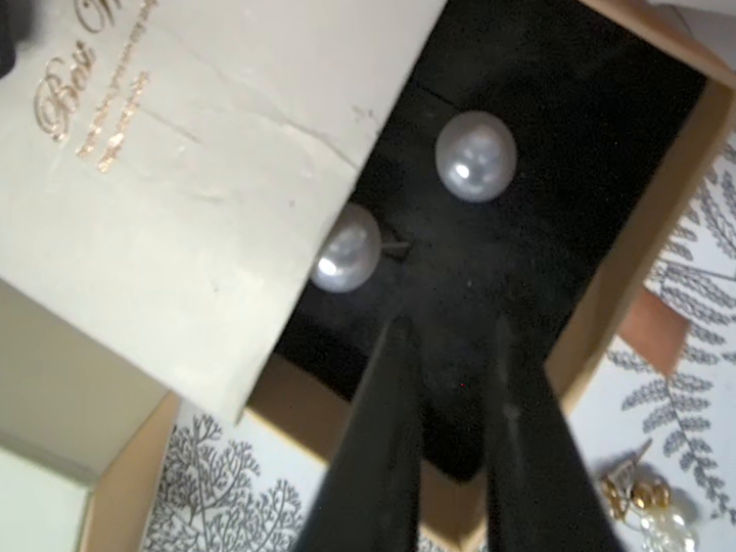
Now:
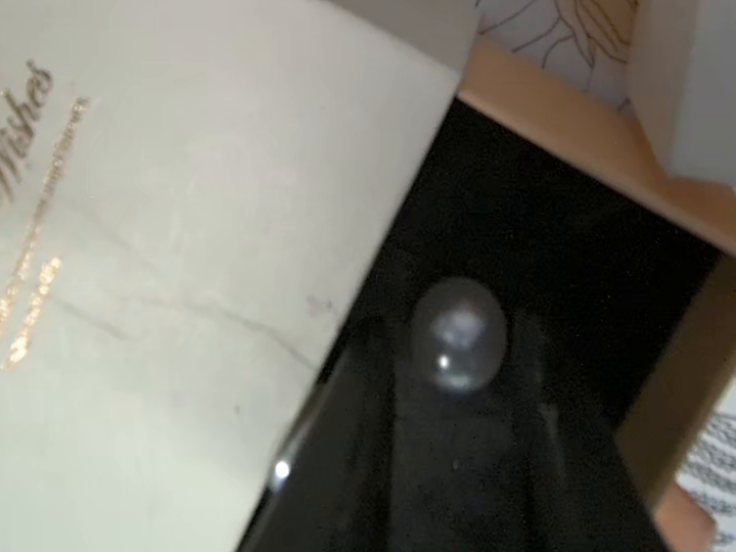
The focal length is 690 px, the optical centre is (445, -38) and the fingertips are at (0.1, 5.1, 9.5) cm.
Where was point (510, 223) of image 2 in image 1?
[524, 73]
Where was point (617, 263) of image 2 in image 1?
[614, 104]
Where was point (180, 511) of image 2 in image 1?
[241, 290]
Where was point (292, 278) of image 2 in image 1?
[340, 91]
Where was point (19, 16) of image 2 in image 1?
out of view
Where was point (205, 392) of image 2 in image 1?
[265, 188]
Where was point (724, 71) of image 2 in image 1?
out of view
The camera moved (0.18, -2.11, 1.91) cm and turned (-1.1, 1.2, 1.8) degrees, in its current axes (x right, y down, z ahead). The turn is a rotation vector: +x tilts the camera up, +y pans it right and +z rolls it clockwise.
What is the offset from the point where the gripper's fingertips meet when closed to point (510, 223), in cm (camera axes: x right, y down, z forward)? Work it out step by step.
In image 1: (524, 73)
Lens distortion: small
With the camera's turn undone = (524, 73) rotated by (1.1, -1.2, -1.8) degrees = (512, 57)
Parallax in y = 57 − 223 = -166 px
Pixels from centre = 57 − (-38) = 95 px
Depth = (focal length × move down − pixels from centre × move ahead) / parallax = (690 × (-2.11) − 95 × 1.91) / (-166) = (-1455.9 − 181.45) / (-166) = -1637.35 / (-166) = 9.9 cm
Right of the camera ≈ 0.9 cm
Down from the camera ≈ 3.5 cm
From the fingertips = (right, down, depth) − fingertips = (0.9, 3.5, 9.9) − (0.1, 5.1, 9.5) = (0.8, -1.6, 0.4) cm
Is that point where the fingertips would close? maybe
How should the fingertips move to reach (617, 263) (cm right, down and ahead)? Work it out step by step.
In image 1: (614, 104)
Lens distortion: small
With the camera's turn undone = (614, 104) rotated by (1.1, -1.2, -1.8) degrees = (602, 84)
Parallax in y = 84 − 263 = -179 px
Pixels from centre = 84 − (-38) = 122 px
Depth = (focal length × move down − pixels from centre × move ahead) / parallax = (690 × (-2.11) − 122 × 1.91) / (-179) = (-1455.9 − 233.02) / (-179) = -1688.92 / (-179) = 9.4 cm
Right of the camera ≈ 2.4 cm
Down from the camera ≈ 3.8 cm
From the fingertips = (right, down, depth) − fingertips = (2.4, 3.8, 9.4) − (0.1, 5.1, 9.5) = (2.3, -1.3, -0.1) cm
Is that point where the fingertips would close? maybe
